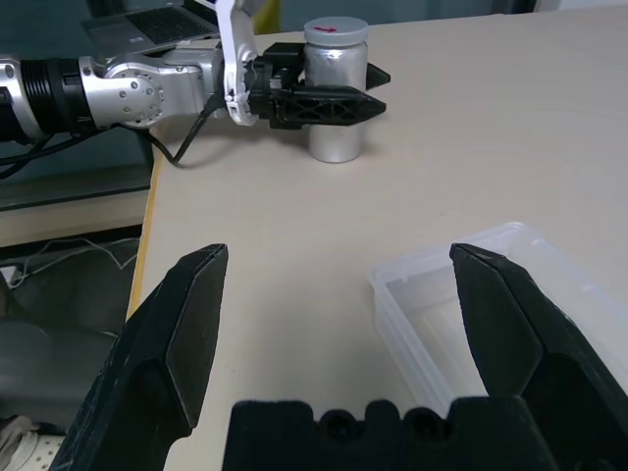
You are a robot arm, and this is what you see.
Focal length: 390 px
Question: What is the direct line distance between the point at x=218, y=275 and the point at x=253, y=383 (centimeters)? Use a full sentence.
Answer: Measured in 3D, the distance from the point at x=218, y=275 to the point at x=253, y=383 is 12.0 cm.

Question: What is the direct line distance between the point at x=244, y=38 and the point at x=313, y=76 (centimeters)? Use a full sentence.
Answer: Measured in 3D, the distance from the point at x=244, y=38 to the point at x=313, y=76 is 6.3 cm.

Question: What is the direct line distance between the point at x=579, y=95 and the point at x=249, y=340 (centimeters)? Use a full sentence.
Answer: Measured in 3D, the distance from the point at x=579, y=95 to the point at x=249, y=340 is 50.0 cm.

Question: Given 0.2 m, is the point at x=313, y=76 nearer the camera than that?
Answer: no

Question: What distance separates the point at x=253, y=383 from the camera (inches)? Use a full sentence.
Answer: The point at x=253, y=383 lies at roughly 8.3 in from the camera.

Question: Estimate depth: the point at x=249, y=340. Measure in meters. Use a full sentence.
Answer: The point at x=249, y=340 sits 0.233 m from the camera.

